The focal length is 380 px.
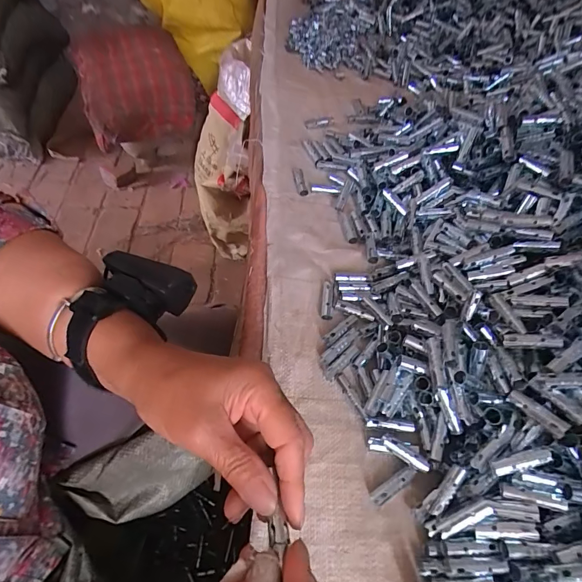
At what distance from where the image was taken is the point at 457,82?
0.540 m

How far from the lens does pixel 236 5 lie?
0.792m

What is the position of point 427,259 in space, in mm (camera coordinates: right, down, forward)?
(135, -31, 375)

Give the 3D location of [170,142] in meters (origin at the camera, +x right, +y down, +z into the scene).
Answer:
(-0.338, -0.415, 1.067)

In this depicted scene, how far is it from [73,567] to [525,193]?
1.783ft

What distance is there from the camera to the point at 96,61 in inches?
33.98

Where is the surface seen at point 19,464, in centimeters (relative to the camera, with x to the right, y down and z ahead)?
(-17.5, 11.2, 24.6)

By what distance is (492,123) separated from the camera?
0.408m

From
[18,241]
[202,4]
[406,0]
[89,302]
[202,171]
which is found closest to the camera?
[89,302]

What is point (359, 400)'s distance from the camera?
324 millimetres

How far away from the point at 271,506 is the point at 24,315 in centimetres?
21.1

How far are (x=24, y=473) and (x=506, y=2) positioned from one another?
86.4cm

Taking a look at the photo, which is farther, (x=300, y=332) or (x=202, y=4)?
(x=202, y=4)

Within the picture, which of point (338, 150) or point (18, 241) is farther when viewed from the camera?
point (338, 150)

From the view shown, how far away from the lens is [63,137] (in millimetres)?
1066

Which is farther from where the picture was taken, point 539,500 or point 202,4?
point 202,4

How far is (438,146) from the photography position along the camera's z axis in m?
0.430

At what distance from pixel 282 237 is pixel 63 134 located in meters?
0.981

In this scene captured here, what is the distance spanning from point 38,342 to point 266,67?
0.509 meters

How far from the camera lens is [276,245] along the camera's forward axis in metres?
0.400

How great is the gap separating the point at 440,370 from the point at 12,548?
1.025 feet

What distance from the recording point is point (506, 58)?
54.4 cm

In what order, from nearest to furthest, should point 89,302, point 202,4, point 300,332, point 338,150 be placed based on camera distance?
point 89,302 < point 300,332 < point 338,150 < point 202,4
